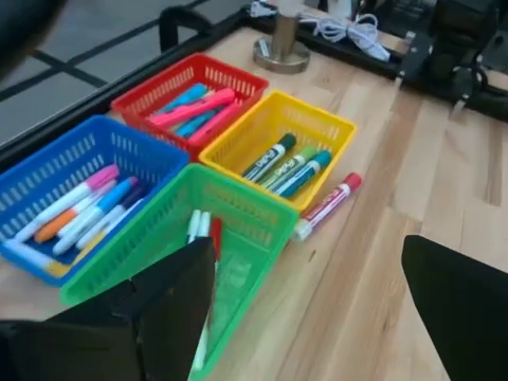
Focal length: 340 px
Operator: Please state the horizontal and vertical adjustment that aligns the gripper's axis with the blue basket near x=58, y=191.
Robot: 22.4 centimetres to the left / 5.3 centimetres down
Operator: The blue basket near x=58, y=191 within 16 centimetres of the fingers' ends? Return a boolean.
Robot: false
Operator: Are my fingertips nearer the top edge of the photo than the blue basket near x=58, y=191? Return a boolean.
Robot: false
